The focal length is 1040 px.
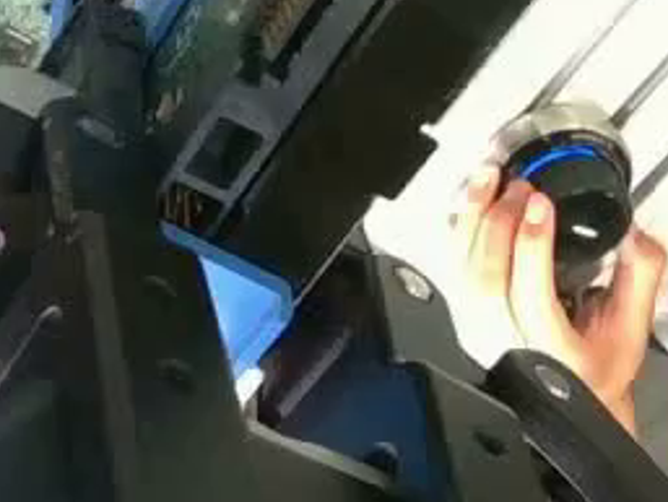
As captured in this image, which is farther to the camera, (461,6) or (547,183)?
(547,183)

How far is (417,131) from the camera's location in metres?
0.11

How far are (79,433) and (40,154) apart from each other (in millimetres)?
43

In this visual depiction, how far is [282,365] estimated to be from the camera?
13.2 cm

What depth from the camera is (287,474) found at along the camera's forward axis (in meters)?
0.09

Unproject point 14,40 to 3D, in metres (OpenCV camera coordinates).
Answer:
(-0.146, -0.097, 0.455)

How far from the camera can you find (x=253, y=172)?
11.6cm

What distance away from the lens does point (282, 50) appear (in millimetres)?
111

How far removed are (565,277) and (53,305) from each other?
47.5 centimetres

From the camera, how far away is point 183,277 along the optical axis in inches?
3.62

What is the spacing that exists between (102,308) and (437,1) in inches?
1.88

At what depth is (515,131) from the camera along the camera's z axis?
0.54 m

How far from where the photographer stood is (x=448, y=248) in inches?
22.69

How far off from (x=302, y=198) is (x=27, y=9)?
1.214 ft

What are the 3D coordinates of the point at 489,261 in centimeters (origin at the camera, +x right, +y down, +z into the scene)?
(7.2, 0.4, 52.0)

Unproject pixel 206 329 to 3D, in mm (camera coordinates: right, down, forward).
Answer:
(-11, 7, 87)

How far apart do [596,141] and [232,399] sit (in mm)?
473

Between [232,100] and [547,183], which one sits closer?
[232,100]

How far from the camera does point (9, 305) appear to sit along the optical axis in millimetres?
101
